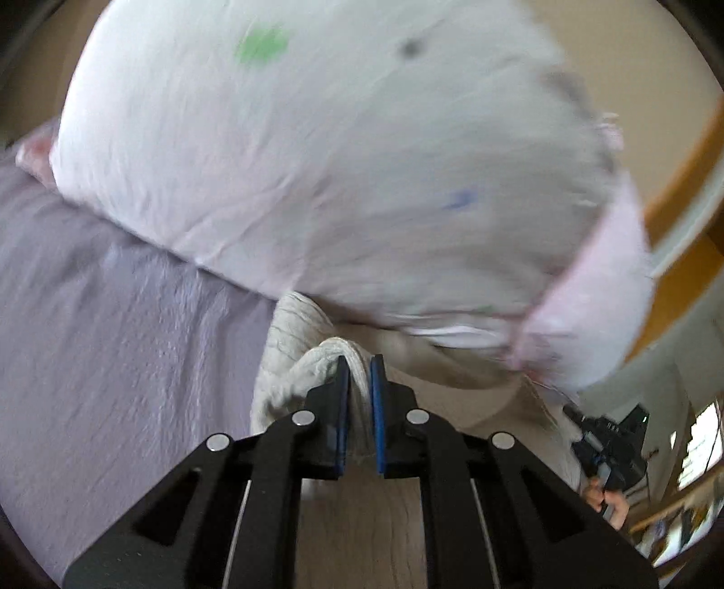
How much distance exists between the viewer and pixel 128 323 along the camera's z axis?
120mm

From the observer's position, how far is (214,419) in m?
0.124

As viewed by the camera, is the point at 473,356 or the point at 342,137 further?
the point at 473,356

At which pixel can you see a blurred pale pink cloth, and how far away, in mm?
(317,159), 132 mm

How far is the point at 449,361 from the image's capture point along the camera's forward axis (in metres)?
0.263

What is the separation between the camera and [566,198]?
196 mm

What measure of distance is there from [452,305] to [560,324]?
224mm

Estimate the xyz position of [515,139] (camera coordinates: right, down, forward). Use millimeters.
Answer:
(108, -109, 148)

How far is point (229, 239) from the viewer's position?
0.157 m

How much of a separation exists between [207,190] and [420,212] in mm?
129

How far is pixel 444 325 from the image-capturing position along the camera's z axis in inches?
10.25

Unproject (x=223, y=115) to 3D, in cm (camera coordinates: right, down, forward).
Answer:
(-7.0, -9.3, 10.8)

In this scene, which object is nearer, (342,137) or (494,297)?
(342,137)

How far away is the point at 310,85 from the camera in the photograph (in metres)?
0.110

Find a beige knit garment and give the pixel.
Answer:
(290,354)

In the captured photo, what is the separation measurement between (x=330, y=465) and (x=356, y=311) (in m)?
0.160

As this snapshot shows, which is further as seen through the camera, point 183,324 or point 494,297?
point 494,297

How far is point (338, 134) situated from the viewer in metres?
0.127

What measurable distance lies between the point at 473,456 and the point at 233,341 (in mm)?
146
